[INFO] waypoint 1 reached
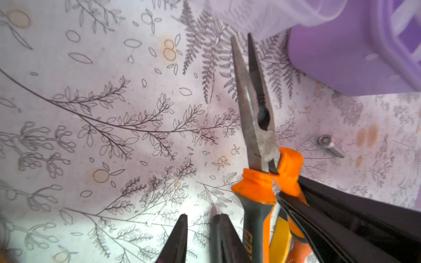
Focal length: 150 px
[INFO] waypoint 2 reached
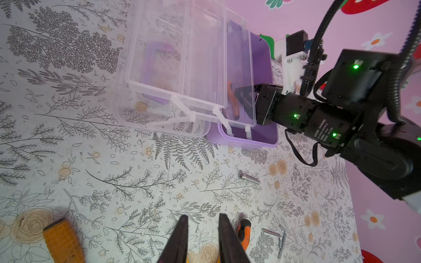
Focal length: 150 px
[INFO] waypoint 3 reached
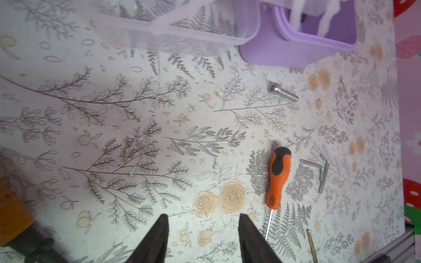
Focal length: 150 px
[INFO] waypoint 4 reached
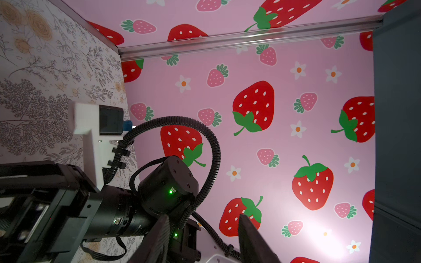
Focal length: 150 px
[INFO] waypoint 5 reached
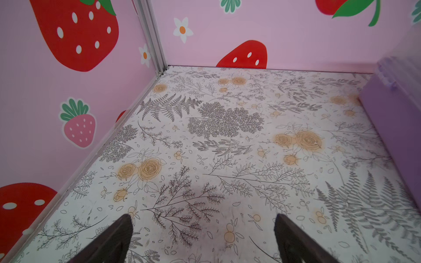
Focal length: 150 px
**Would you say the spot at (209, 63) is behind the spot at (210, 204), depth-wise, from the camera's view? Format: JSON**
{"estimate": true}

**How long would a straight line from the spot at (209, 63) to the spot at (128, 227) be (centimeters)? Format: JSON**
{"estimate_cm": 49.8}

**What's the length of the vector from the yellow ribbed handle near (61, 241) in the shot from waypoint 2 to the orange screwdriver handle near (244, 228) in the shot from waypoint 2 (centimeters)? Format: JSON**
{"estimate_cm": 28.9}

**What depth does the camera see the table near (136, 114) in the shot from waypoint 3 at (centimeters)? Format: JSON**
{"estimate_cm": 15.4}

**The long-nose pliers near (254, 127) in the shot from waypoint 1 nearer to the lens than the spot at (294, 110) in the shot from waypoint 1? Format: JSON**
{"estimate": true}

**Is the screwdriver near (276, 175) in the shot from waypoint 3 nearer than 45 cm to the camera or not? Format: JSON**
{"estimate": true}

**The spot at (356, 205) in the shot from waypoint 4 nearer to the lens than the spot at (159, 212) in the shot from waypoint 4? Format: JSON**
{"estimate": false}

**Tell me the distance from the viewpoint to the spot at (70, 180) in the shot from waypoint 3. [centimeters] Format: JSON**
{"estimate_cm": 13.1}

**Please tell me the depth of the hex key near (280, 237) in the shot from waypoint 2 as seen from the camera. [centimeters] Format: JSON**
{"estimate_cm": 36.0}

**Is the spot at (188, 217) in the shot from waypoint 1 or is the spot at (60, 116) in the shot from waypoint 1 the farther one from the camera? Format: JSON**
{"estimate": "spot at (188, 217) in the shot from waypoint 1"}

